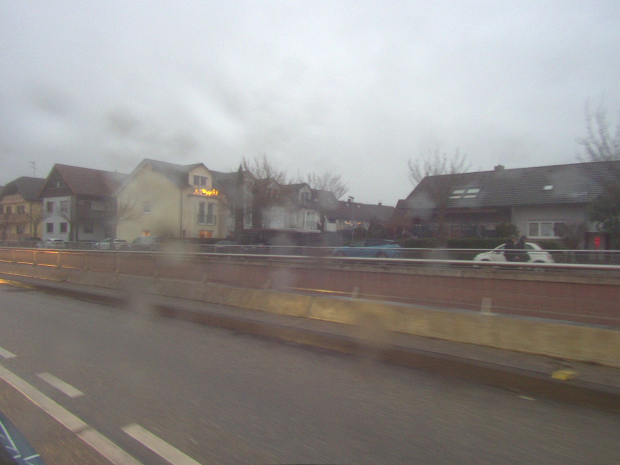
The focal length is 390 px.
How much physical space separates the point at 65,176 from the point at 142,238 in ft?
68.4

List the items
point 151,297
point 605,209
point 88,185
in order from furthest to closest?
point 88,185 > point 605,209 > point 151,297

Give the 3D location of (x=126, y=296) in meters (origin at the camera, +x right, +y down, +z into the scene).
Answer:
(-4.64, 1.57, 9.75)

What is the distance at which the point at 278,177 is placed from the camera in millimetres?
36332

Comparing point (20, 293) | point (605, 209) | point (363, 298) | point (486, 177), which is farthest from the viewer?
point (486, 177)

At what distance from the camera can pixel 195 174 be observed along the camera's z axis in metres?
39.3

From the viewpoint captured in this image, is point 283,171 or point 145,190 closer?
point 283,171

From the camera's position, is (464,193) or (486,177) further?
(486,177)

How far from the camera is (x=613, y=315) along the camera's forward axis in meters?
10.7

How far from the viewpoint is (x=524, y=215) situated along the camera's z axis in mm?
30747

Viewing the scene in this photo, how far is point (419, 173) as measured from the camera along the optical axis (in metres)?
16.4

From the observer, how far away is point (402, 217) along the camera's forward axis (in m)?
34.2

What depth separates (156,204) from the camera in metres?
39.4

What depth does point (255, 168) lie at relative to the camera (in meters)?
36.9

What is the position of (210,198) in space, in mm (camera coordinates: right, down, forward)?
(-10316, -3397, 39787)

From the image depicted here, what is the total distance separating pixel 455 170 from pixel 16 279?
1694 cm

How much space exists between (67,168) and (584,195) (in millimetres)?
56165

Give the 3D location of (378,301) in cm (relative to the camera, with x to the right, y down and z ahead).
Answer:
(266, 264, 1520)

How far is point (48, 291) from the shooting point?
450 inches

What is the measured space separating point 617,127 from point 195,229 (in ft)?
109

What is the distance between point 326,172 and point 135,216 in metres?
29.4

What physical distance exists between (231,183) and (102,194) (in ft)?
69.0

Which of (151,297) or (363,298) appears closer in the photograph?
(151,297)
